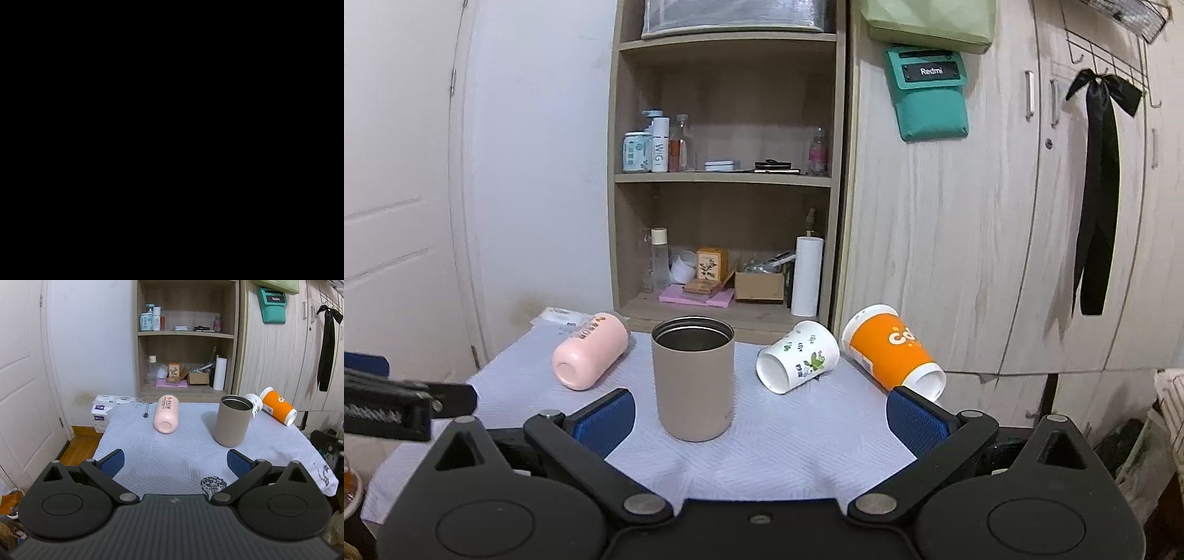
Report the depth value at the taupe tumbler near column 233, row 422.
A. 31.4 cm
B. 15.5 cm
A.

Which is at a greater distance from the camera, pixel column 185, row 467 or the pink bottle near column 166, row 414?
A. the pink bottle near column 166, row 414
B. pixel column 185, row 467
A.

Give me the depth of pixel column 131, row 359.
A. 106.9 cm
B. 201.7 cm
A.

